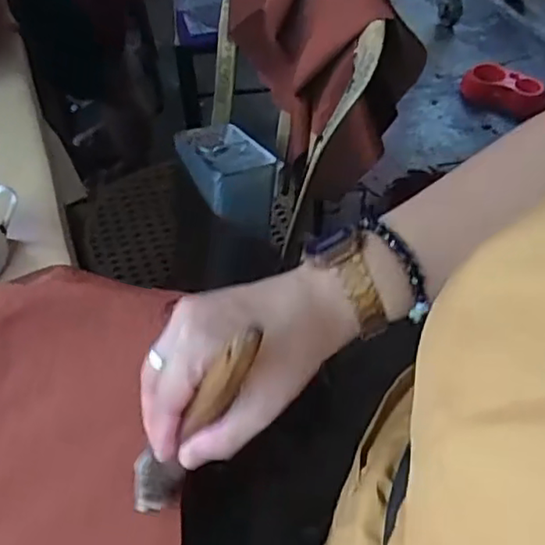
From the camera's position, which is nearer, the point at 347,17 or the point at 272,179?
the point at 347,17

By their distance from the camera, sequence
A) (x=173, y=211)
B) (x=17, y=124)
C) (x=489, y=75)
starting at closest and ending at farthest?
(x=17, y=124)
(x=173, y=211)
(x=489, y=75)

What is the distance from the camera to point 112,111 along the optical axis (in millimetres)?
1609

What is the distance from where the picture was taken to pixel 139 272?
1.038 m

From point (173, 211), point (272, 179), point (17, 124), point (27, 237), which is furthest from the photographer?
point (173, 211)

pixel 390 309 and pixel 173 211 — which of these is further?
pixel 173 211

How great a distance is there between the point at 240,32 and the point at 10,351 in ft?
2.200

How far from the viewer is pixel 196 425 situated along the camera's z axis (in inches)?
13.59

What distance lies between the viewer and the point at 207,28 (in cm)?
117.3

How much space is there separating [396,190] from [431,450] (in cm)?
157.9

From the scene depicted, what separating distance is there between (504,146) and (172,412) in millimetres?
238

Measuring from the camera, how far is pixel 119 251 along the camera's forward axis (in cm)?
106.2

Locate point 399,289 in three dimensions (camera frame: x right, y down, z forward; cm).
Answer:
(7.0, 0.9, 34.8)

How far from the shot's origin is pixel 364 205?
155.7 centimetres

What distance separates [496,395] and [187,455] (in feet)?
0.686

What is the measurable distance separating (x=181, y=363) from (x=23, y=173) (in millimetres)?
401

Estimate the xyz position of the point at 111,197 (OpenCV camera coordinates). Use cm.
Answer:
(-29.3, -13.8, 112.5)

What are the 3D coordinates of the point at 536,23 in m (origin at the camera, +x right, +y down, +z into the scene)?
(0.807, -0.768, 1.902)

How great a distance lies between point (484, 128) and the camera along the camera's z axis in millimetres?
1834

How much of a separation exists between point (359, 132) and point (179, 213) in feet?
1.278

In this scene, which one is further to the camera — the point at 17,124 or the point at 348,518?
the point at 17,124

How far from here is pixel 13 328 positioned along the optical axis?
18.49 inches

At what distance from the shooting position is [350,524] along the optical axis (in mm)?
332
